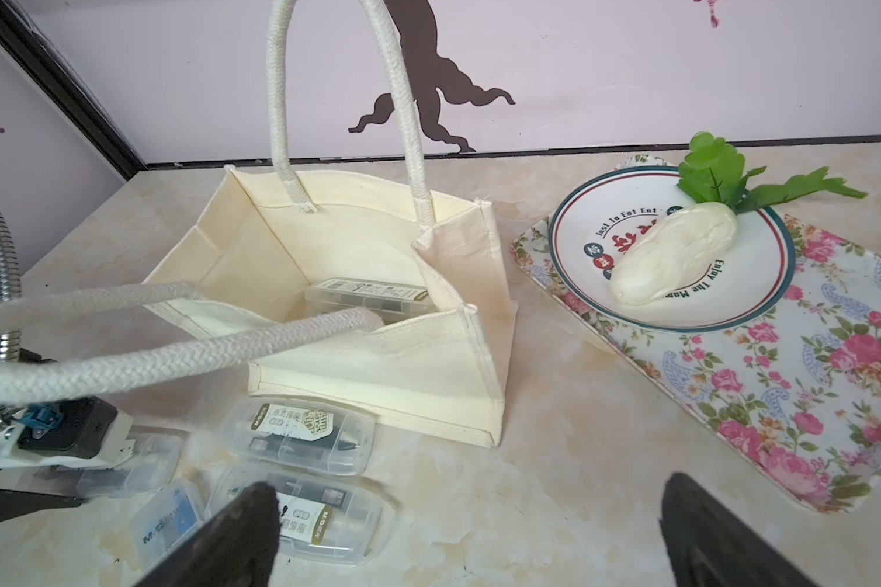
Q: How far is the white radish seen at (673, 254) in front of your fingers, counting only the gripper's forward direction? A rough figure will do.
A: About 0.23 m, forward only.
Q: How far is the floral tray seen at (813, 385) in front of your fingers, counting only the gripper's forward direction? A rough figure will do.
A: About 0.16 m, forward only.
Q: How far is the plate seen at (614, 208) in front of your fingers, counting only the gripper's forward direction? A rough figure will do.
A: About 0.34 m, forward only.
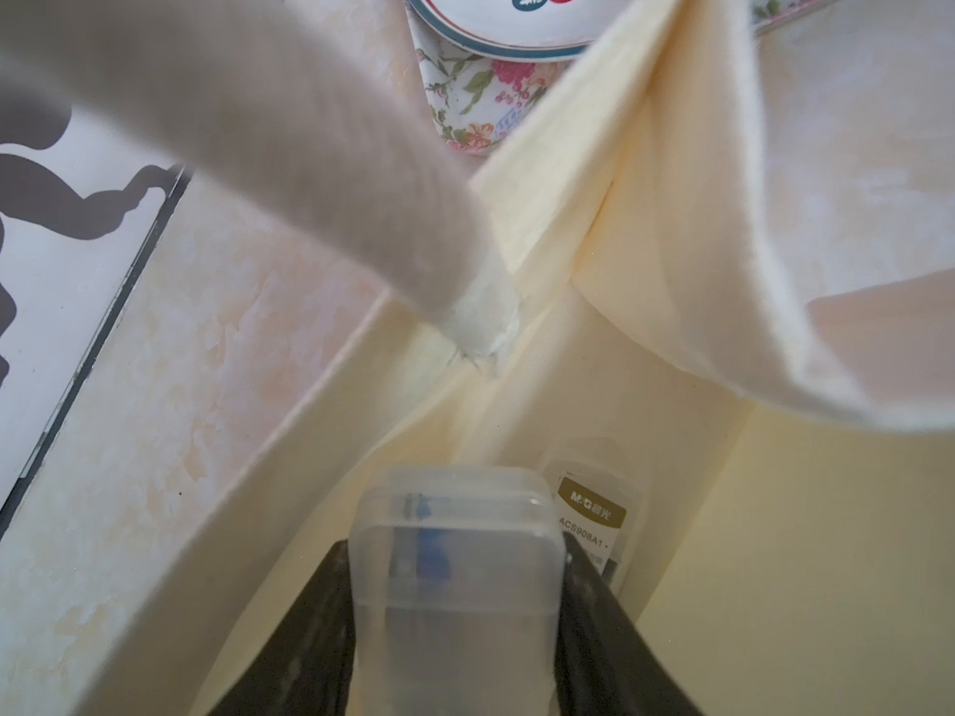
Q: How far is the plate seen at (516, 18) in front of your fingers, counting only the gripper's forward direction? A rough figure will do.
A: About 0.18 m, forward only.
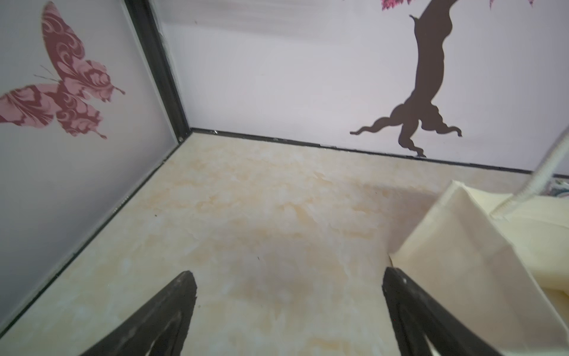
Q: How far is the canvas bag seen at (484, 239) in front of your fingers, counting only the gripper's forward direction? A rough figure will do.
A: About 0.06 m, forward only.
